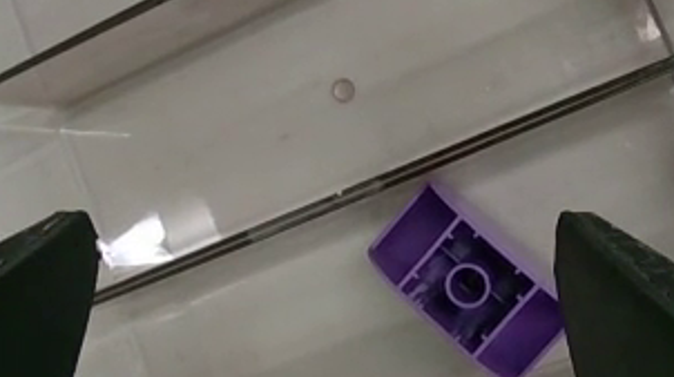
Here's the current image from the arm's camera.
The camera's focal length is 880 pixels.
- breadth of the purple lego: 31 millimeters.
- the purple lego depth (from camera): 273 millimeters.
- length of the purple lego: 62 millimeters.
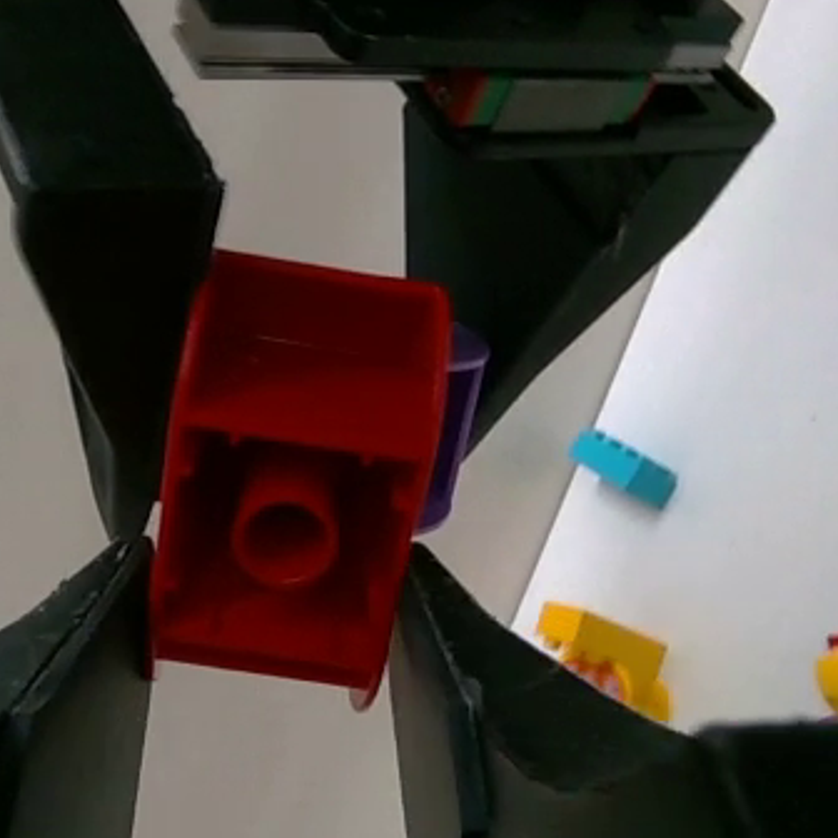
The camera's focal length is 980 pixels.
- breadth of the red lego @ column 308, row 405: 32 millimeters.
- the red lego @ column 308, row 405 depth (from camera): 116 millimeters.
- length of the red lego @ column 308, row 405: 54 millimeters.
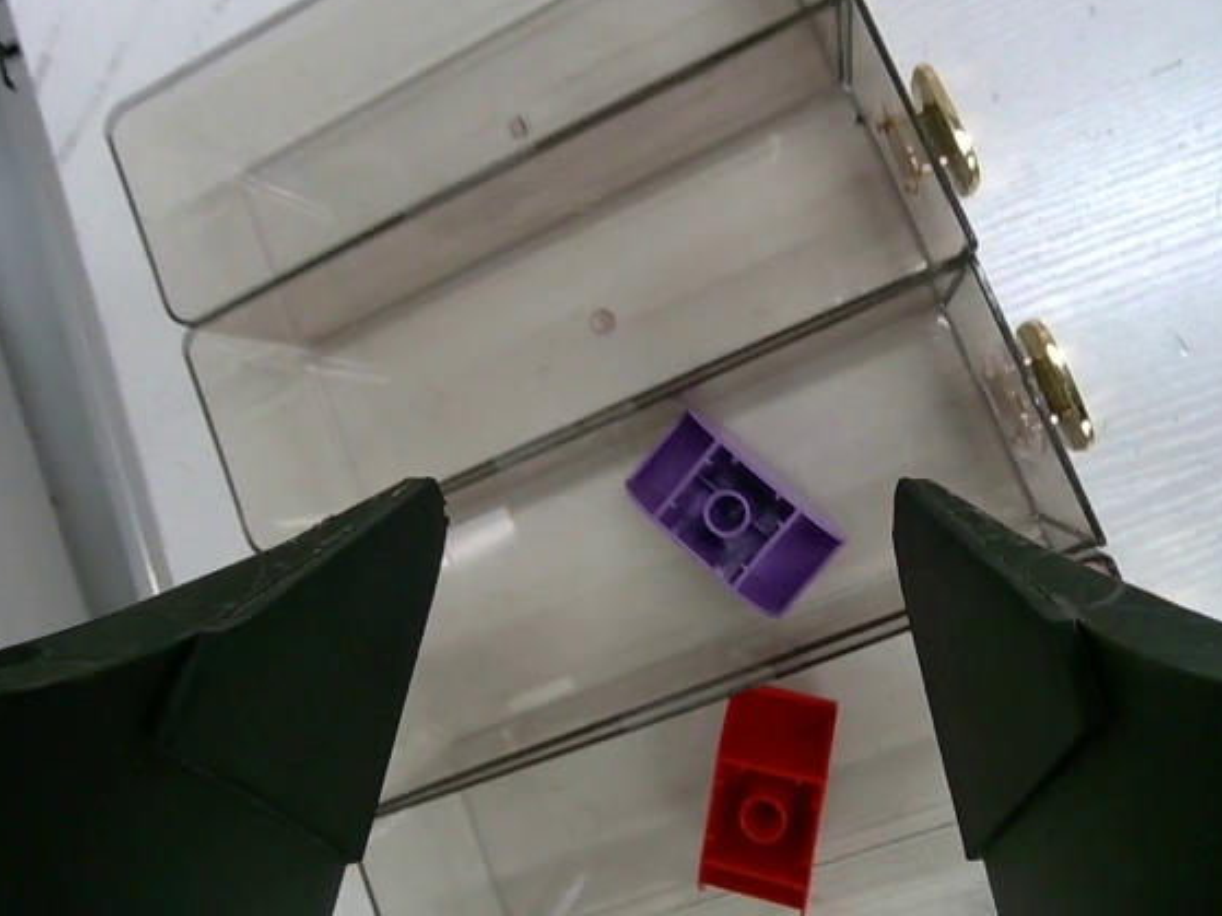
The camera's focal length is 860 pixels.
- the purple lego @ column 700, row 484 depth (from camera): 255 millimeters.
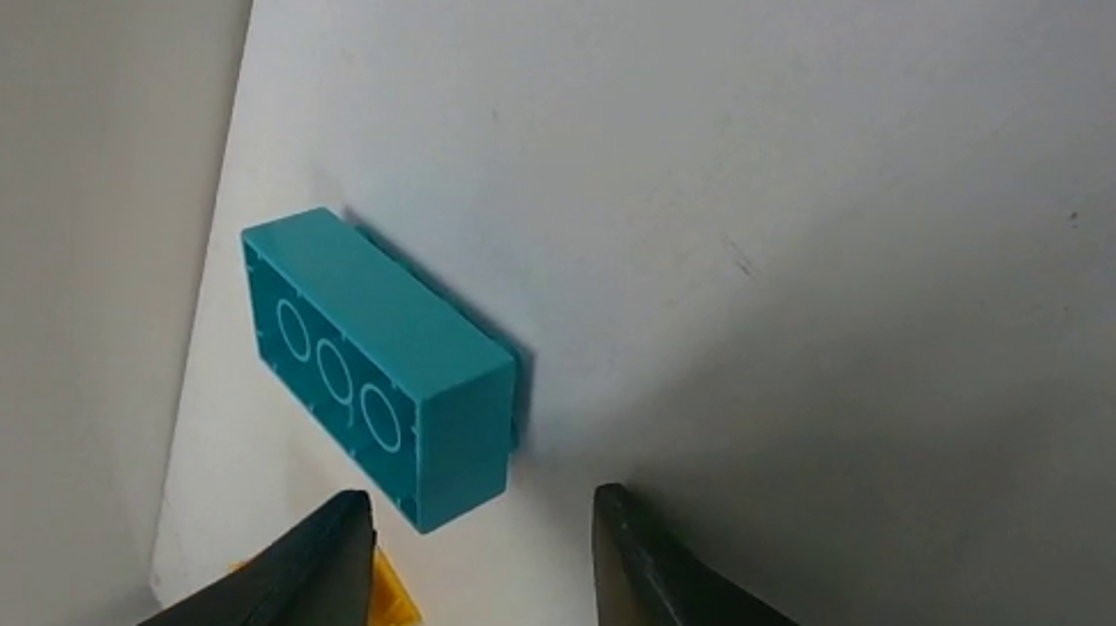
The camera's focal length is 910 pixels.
- the cyan-teal lego depth (from camera): 146 millimeters.
